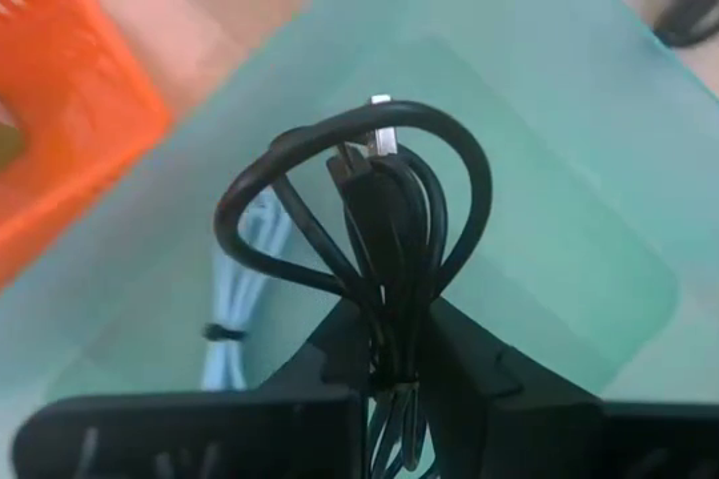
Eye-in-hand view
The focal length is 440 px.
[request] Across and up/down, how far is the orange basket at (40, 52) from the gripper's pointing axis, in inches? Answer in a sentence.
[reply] It's 5.7 in left and 2.6 in up.
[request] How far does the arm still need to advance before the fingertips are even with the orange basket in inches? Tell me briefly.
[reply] Approx. 4.1 in.
